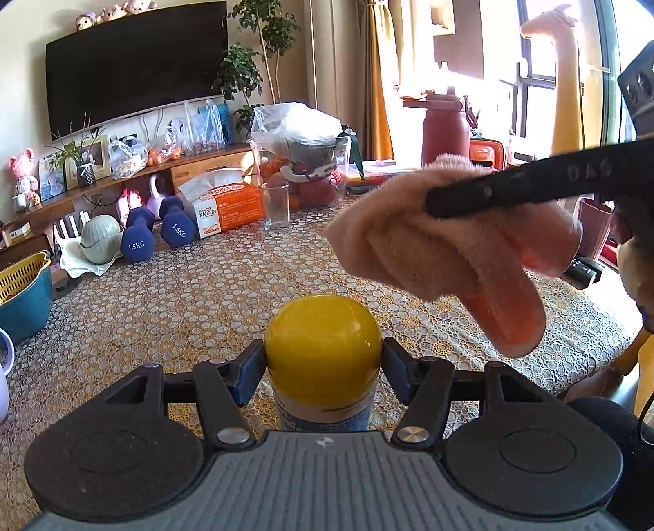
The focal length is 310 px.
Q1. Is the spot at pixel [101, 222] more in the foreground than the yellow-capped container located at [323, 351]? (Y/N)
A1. N

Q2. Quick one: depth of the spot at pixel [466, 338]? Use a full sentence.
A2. The spot at pixel [466, 338] lies at roughly 277 millimetres from the camera.

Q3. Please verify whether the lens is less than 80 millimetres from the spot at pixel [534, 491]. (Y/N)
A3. Y

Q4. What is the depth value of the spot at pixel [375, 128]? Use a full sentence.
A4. The depth at the spot at pixel [375, 128] is 1520 millimetres.

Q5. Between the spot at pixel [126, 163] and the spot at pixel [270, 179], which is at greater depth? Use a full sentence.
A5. Comparing the spot at pixel [270, 179] and the spot at pixel [126, 163], the more distant object is the spot at pixel [126, 163].

